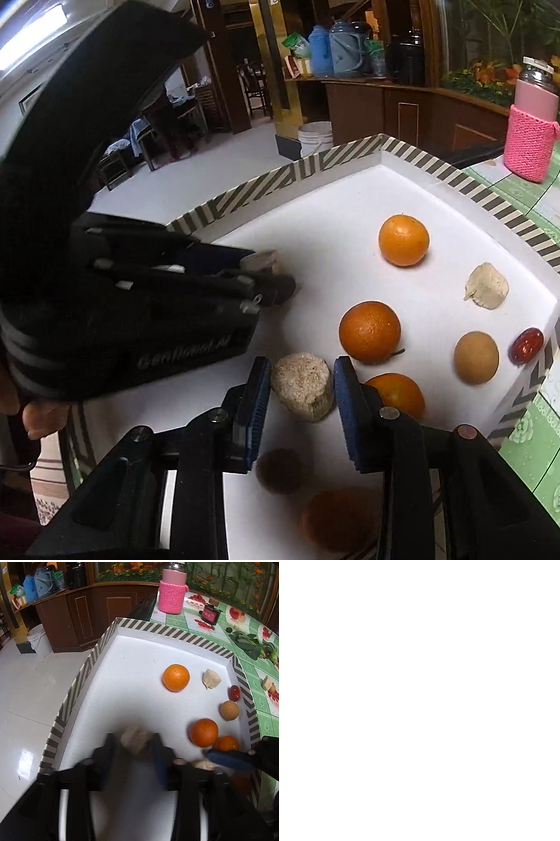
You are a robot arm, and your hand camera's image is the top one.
is the point at (304, 105) nearer to camera compared to the tan cylindrical chunk at (303, 386)
Answer yes or no. No.
I want to know how far the point at (143, 188) is from the camera. I need it in cm. Say it as you would aloud. Two hundred sixty centimetres.
How much farther from the camera is the point at (439, 177) than the point at (215, 425)? I need it in cm. Say it as you would aloud. Twelve centimetres.
Identify whichever of the point at (514, 262) and the point at (249, 177) lies farther from the camera. The point at (249, 177).
Taking depth into account, what's the distance between the point at (215, 425) and the tan cylindrical chunk at (303, 386)? I need it in cm. Say it as you would aloud. Five centimetres.
